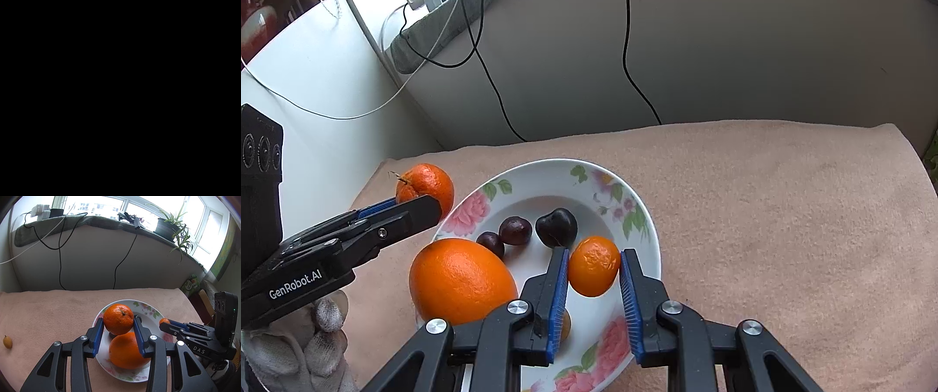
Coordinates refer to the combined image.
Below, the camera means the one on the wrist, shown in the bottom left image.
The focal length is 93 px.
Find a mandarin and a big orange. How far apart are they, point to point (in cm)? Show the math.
Mandarin: pixel (118, 318), depth ~ 10.2 cm
Big orange: pixel (128, 351), depth ~ 10.8 cm
Offset in the image plane ~ 5.0 cm
Depth offset = 10.8 - 10.2 = 0.6 cm
Total distance = sqrt(offset in the image plane**2 + depth offset**2) = sqrt(5.0**2 + 0.6**2) = 5.0 cm
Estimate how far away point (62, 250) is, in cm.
25.1
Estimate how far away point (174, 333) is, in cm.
13.5
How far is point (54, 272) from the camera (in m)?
0.294
